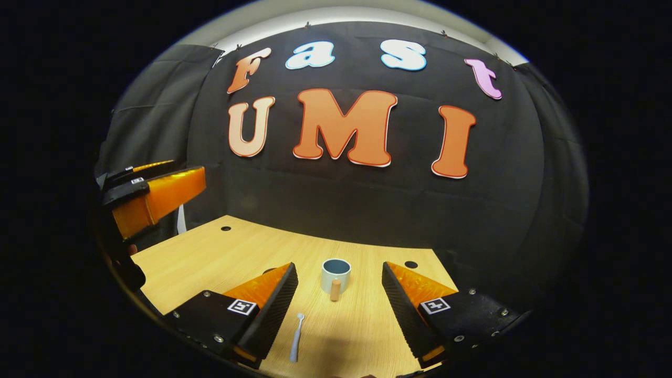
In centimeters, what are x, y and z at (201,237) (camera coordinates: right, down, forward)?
(-58.2, 21.3, 52.4)

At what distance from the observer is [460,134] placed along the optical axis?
45.8cm

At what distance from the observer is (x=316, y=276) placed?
0.45m

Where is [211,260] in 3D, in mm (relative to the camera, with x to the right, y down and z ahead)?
(-421, 255, 406)

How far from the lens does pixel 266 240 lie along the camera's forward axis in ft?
2.07

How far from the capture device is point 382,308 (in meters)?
0.32

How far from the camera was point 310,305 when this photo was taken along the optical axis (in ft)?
1.05

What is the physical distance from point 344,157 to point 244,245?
536 mm

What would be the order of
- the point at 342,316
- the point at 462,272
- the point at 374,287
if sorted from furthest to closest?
1. the point at 462,272
2. the point at 374,287
3. the point at 342,316

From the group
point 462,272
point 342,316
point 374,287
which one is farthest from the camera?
point 462,272

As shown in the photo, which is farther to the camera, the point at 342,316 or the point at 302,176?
the point at 302,176

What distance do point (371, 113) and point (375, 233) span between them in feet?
1.70

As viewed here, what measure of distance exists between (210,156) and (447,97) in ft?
3.74

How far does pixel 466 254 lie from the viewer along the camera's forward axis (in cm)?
56.9

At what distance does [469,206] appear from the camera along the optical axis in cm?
52.1

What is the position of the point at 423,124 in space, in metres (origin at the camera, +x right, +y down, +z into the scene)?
(0.304, -0.276, 0.486)

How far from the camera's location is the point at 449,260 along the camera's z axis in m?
0.60

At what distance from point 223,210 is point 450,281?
111.1cm

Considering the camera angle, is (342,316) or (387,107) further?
(387,107)

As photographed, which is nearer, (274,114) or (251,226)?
(274,114)

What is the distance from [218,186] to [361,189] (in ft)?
2.48

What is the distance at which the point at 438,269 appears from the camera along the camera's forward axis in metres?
0.47

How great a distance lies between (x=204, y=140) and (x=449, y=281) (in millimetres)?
1282
